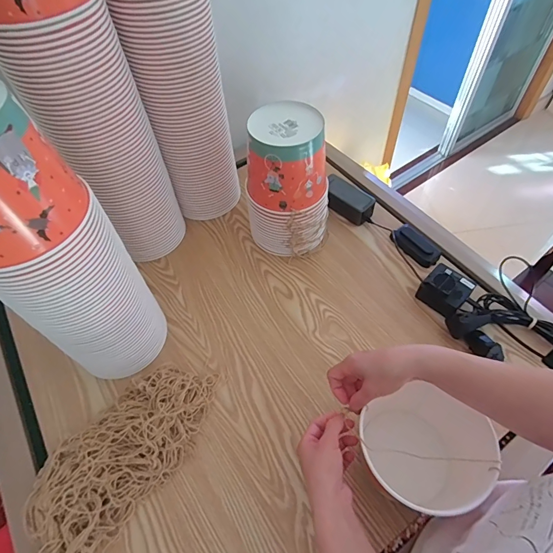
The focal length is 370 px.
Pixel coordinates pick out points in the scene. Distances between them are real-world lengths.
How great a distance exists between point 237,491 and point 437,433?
1.036ft

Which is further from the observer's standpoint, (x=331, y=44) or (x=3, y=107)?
(x=331, y=44)

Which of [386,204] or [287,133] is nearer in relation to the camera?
[287,133]

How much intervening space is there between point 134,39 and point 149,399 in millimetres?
559

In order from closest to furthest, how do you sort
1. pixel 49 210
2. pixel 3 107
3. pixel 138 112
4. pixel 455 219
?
pixel 3 107, pixel 49 210, pixel 138 112, pixel 455 219

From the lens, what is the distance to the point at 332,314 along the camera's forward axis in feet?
2.335

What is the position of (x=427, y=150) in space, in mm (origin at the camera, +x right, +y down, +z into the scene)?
(920, -769, 2278)

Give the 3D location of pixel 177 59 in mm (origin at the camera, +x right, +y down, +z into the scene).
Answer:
(-160, -351, 603)

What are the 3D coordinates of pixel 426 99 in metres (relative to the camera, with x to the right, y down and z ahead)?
(0.950, -1.121, 2.360)

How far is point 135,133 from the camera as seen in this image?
0.606 m

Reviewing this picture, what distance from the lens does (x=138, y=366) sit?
64.1cm

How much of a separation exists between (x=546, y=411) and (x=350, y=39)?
4.583 ft

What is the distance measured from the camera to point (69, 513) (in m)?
0.501

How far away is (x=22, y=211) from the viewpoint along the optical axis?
369 mm

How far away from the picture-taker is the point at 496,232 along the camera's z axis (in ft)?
5.897

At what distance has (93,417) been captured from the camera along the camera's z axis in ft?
2.028

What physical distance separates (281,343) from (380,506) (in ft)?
0.948

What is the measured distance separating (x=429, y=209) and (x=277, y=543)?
1.828m

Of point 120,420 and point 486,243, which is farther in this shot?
point 486,243

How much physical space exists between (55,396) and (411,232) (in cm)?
73.6

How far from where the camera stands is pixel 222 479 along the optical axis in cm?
56.0

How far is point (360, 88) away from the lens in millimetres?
1521

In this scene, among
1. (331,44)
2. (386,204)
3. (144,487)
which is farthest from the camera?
(331,44)
